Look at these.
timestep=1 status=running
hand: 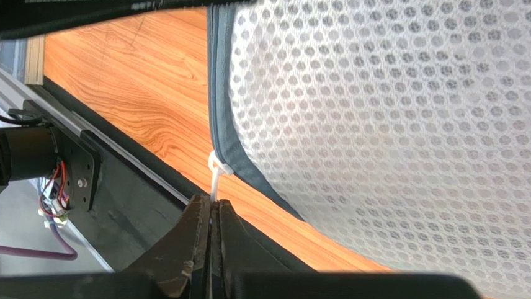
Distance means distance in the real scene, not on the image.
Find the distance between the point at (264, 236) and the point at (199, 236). It's about 184 mm.
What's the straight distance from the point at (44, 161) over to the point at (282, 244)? The distance is about 315 mm.
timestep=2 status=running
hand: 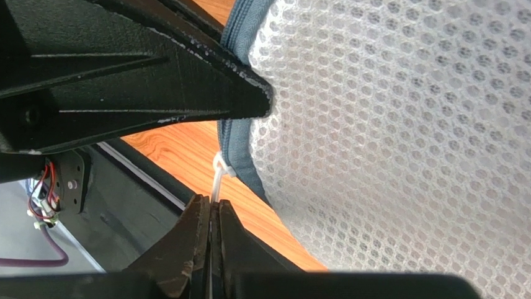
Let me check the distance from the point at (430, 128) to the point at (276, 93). 43 mm
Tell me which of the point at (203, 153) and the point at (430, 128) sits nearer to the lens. The point at (430, 128) is nearer the lens.
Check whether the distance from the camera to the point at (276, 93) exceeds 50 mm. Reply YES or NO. YES.
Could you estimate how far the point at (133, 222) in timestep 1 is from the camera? About 377 mm.
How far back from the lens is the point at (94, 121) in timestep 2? That's 119 mm.
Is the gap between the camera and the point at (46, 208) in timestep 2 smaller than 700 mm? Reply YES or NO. YES.
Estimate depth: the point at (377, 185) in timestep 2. It's 123 mm away.
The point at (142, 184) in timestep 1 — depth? About 366 mm.
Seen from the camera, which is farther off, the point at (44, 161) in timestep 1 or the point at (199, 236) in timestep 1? I think the point at (44, 161) in timestep 1.
